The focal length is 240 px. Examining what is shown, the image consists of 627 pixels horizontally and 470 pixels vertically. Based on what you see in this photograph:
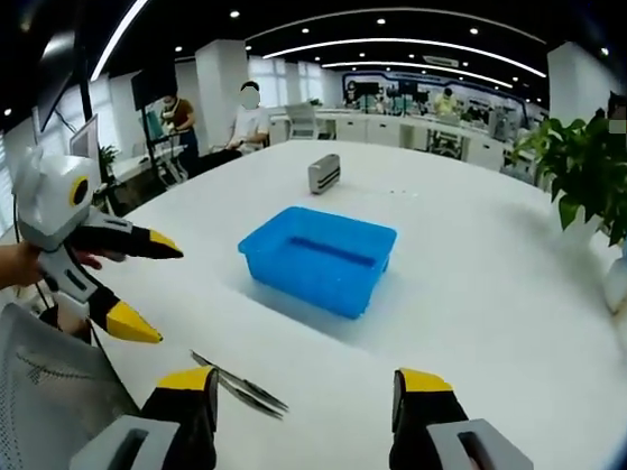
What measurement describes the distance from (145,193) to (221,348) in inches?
96.31

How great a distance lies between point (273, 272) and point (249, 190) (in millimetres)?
372

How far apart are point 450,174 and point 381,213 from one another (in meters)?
0.42

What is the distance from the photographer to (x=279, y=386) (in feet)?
0.59

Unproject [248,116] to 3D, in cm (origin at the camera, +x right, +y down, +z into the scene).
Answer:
(-61.6, -117.3, 205.2)

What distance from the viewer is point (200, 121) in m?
3.66

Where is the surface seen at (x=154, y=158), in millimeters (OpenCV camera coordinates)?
(-1235, -632, 1495)

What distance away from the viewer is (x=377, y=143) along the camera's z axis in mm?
2423

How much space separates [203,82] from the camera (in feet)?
9.92

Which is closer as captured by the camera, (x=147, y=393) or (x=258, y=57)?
(x=147, y=393)

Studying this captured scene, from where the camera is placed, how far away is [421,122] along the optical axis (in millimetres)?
2291

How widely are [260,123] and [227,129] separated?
1703 millimetres

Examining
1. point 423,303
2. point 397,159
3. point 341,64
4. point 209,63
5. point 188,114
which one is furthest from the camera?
point 341,64

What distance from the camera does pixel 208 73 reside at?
2.90 metres

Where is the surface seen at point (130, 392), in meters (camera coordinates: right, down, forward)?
(-0.194, 0.162, 0.153)

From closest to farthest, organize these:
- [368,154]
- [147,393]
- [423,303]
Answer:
[147,393] → [423,303] → [368,154]

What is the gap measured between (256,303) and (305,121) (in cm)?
282.1

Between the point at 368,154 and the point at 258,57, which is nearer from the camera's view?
the point at 368,154

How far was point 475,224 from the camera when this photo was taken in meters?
0.40

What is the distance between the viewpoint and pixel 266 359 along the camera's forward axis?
204mm

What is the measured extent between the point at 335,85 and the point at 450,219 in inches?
246.83

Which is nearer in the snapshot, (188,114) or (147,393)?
(147,393)

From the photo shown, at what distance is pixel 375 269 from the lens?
23.2 cm
